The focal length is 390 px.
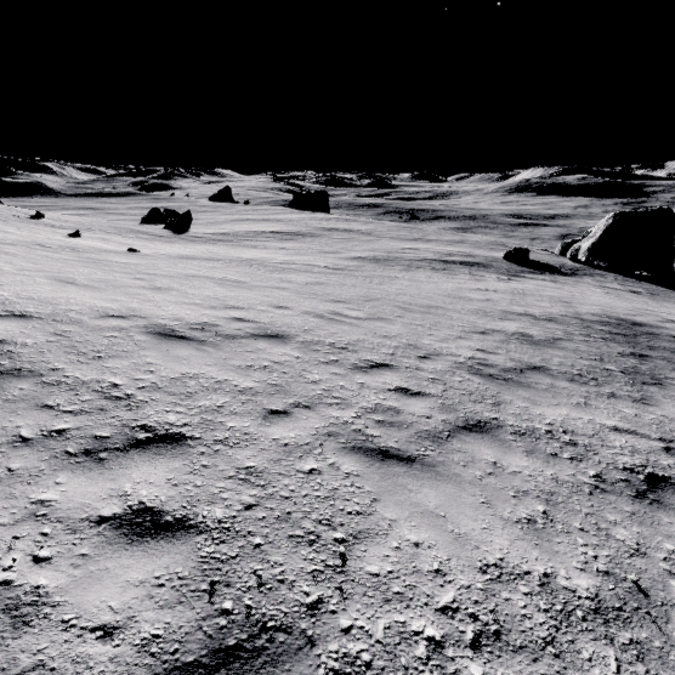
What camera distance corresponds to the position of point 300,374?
241 inches

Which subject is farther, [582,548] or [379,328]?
[379,328]

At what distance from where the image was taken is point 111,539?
108 inches

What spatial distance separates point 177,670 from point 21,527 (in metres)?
1.49

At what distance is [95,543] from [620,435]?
6.98 m

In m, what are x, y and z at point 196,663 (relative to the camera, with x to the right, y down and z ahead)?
(-0.75, 1.73, 2.15)

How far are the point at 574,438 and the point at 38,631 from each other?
6190mm

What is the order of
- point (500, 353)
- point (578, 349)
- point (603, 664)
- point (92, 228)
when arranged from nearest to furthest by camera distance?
1. point (603, 664)
2. point (500, 353)
3. point (578, 349)
4. point (92, 228)

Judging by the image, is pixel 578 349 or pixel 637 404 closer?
pixel 637 404

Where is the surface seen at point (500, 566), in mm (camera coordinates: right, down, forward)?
(1334, 1858, 3220)

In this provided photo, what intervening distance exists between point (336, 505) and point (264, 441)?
43.7 inches

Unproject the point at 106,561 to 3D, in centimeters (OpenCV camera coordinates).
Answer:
(-148, 143, 258)

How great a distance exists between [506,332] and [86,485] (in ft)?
37.3

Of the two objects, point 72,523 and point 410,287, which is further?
point 410,287

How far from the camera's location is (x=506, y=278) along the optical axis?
24350 mm

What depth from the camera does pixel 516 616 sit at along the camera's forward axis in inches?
111

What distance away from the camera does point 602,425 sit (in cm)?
635

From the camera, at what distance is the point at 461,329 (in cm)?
1140

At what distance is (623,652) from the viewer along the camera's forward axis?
2.74 m

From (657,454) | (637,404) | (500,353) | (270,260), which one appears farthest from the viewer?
(270,260)

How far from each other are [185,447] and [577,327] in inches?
562

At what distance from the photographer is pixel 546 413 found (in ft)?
21.1

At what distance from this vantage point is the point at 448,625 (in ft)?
8.67
